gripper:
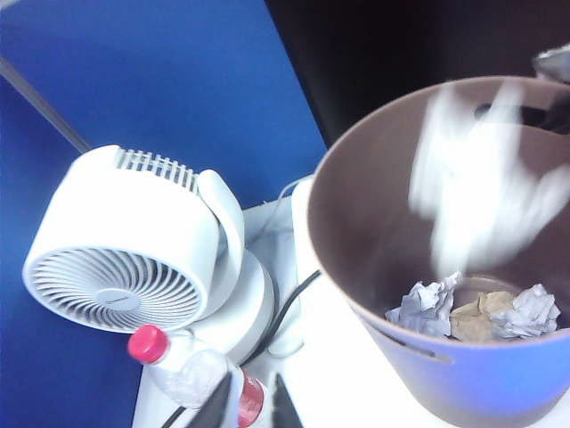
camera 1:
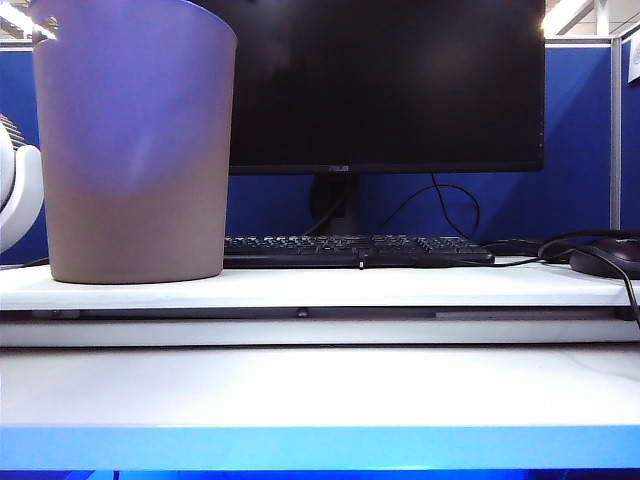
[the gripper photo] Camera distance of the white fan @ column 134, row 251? It's about 16 in away.
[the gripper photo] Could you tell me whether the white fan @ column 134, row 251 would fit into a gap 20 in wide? Yes
